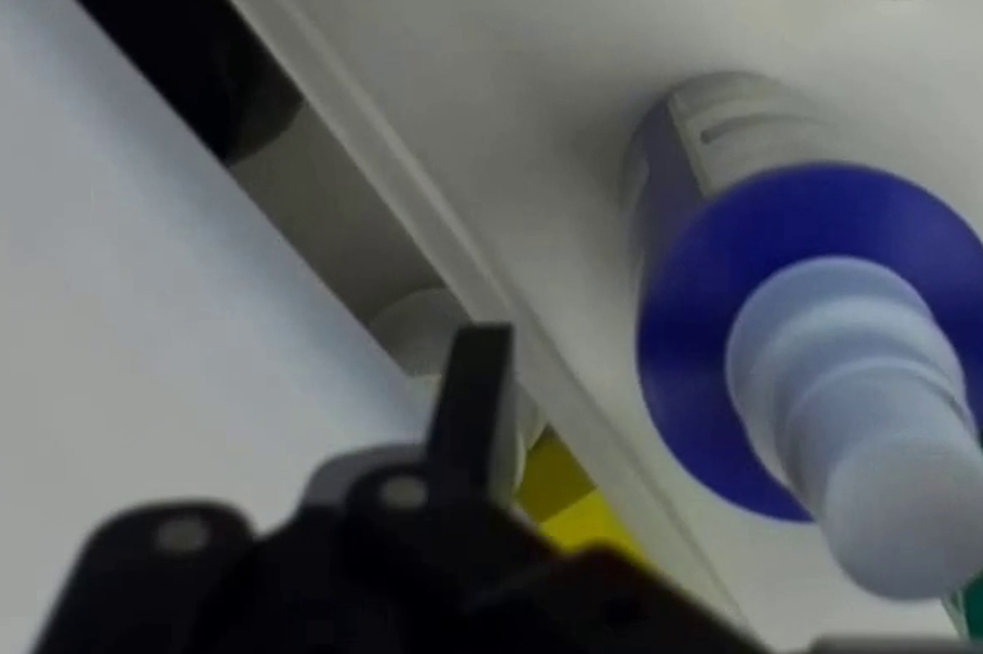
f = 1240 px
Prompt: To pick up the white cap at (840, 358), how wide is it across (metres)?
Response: 0.022 m.

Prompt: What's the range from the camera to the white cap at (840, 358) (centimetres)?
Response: 13.5 cm.

